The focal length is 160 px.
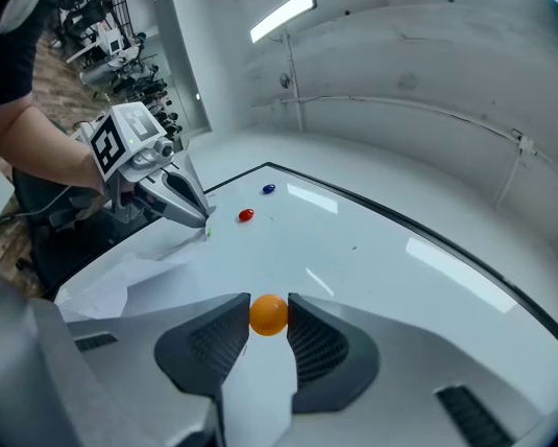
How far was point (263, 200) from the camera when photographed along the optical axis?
0.333 m

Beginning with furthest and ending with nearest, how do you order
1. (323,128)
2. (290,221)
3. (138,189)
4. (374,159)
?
(323,128)
(374,159)
(290,221)
(138,189)

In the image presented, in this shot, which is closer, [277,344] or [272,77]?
[277,344]

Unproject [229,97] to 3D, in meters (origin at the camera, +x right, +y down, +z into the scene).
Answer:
(-0.953, -2.487, 2.537)

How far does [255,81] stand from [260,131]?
1.106m

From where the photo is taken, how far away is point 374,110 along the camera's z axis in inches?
45.61

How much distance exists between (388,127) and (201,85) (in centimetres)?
314.2

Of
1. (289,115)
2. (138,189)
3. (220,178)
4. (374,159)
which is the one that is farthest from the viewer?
(289,115)

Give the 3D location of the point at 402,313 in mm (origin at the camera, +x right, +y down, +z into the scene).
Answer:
(122, 89, 122)

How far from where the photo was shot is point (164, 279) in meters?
0.216

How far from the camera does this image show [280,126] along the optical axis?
8.053 feet

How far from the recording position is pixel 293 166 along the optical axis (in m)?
1.279

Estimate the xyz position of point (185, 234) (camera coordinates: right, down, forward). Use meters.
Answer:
(-0.197, 0.024, 0.301)

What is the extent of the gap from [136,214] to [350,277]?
313 millimetres

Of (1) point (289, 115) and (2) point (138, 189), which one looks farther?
(1) point (289, 115)

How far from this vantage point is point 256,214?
29.8 centimetres

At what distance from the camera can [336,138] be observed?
165.1cm

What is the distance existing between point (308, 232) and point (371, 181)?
974 millimetres

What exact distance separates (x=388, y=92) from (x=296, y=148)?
43.48 inches

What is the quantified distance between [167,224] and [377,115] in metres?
1.771

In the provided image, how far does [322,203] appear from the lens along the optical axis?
282 mm

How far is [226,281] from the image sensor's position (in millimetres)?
196

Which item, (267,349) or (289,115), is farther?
(289,115)
